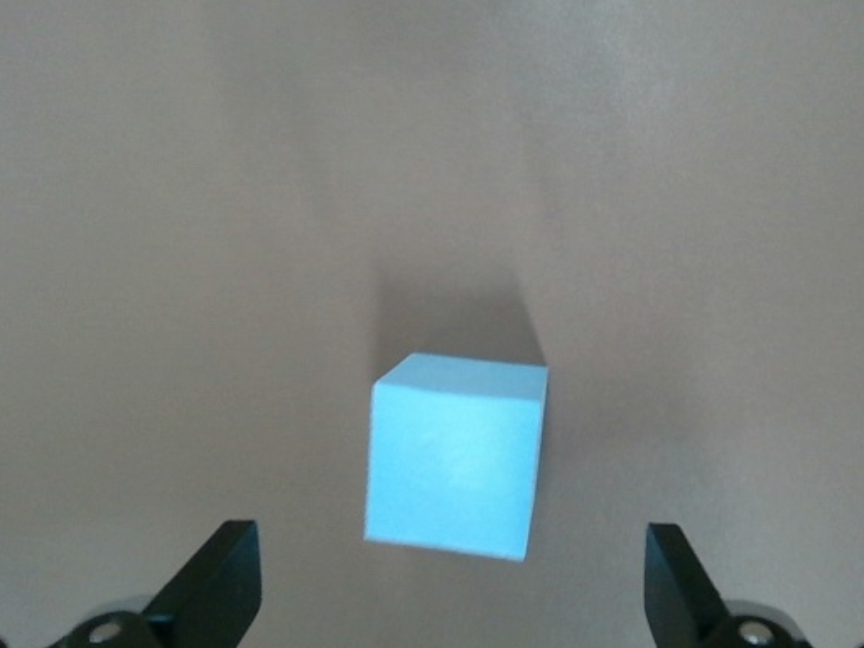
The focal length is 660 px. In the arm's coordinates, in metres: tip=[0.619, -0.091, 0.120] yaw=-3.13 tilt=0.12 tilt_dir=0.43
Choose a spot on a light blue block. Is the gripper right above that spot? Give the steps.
Light blue block: at (456, 422)
Where the gripper would land: (485, 461)
Gap right in the image ≈ -0.010 m
Gap up in the image ≈ 0.014 m
Image right, in the arm's axes = (cos(yaw), sin(yaw)) = (cos(-3.13), sin(-3.13)) = (-1.000, -0.012)
Image up, in the arm's axes = (-sin(yaw), cos(yaw)) = (0.012, -1.000)
Move = gap right × image right + gap up × image up = -0.010 × (-1.000, -0.012) + 0.014 × (0.012, -1.000) = (0.010, -0.014) m
Goal = tip + move = (0.619, -0.091) + (0.010, -0.014) = (0.629, -0.105) m
Distance to move = √(0.010² + (-0.014)²) = 0.017 m
Lined up (within 0.02 m)? 0.017 < 0.02, so yes
